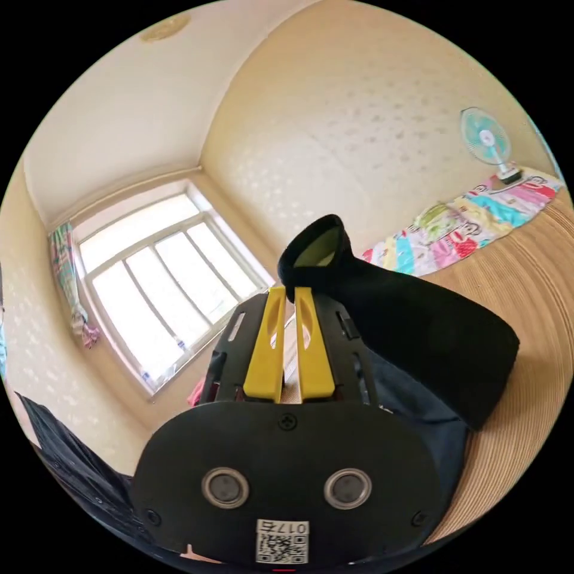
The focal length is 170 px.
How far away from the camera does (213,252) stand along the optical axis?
2206mm

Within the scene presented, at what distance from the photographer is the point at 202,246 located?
214.0 centimetres

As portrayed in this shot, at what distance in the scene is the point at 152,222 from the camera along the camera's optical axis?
1785 millimetres

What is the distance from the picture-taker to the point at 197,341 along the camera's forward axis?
1768mm

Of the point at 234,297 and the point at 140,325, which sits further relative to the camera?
the point at 234,297

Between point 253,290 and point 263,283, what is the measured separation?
0.604ft

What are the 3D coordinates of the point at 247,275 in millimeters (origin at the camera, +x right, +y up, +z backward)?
(-616, 265, -2411)

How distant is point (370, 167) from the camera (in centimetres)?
112.0

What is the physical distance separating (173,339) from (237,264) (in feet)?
4.397

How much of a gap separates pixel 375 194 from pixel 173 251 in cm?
244.4

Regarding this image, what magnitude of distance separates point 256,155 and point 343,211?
1.247m

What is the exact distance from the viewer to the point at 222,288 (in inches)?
85.22

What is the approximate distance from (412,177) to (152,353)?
10.241 feet

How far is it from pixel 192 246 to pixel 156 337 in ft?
4.224

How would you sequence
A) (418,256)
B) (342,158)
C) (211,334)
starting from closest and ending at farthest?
(418,256), (342,158), (211,334)

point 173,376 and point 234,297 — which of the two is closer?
point 173,376

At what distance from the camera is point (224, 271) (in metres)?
2.237

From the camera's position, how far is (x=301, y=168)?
4.750 feet

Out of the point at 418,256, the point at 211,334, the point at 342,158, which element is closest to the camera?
the point at 418,256

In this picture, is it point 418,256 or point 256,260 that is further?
point 256,260

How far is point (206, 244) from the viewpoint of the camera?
7.162 feet

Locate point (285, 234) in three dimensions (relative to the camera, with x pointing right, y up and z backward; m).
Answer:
(-0.045, 0.766, -2.084)

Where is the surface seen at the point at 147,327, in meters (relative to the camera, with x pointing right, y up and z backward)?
(-1.637, -0.399, -1.504)
